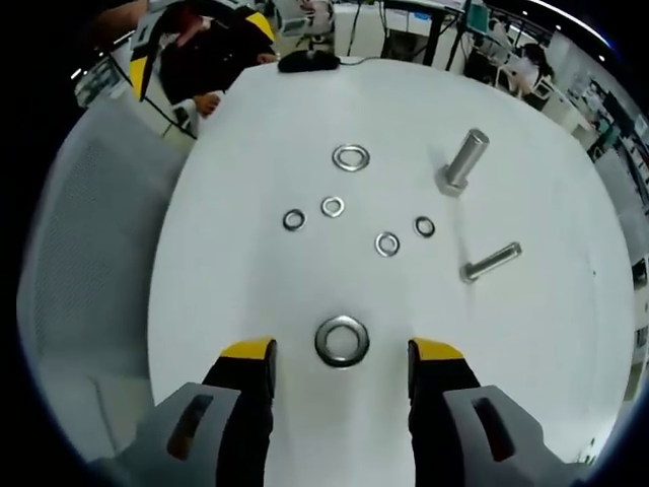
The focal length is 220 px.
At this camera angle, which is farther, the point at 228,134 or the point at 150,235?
the point at 228,134

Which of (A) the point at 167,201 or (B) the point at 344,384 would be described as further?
(A) the point at 167,201

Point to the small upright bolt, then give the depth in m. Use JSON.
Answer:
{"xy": [492, 263], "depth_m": 0.112}

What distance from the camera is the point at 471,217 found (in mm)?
162

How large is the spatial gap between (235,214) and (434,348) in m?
0.169

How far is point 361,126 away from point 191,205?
0.633ft

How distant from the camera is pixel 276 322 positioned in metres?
0.135

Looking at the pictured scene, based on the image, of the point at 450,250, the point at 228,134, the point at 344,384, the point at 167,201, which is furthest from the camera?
the point at 228,134

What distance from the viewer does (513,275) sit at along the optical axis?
142 mm

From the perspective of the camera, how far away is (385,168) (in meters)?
0.181

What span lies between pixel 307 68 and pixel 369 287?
1.162ft

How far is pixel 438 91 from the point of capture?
25.2 cm

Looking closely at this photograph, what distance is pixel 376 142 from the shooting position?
0.195 meters

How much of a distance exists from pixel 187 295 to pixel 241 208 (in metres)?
0.086

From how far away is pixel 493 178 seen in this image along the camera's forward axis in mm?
182

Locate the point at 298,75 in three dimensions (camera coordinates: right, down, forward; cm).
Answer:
(-5.4, -28.1, 26.4)

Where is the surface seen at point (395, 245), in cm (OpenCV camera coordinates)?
(4.7, -0.3, 15.4)

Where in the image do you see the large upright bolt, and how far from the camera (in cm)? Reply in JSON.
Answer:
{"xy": [464, 163], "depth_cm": 13.9}

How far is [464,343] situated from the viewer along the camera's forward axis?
0.125 meters
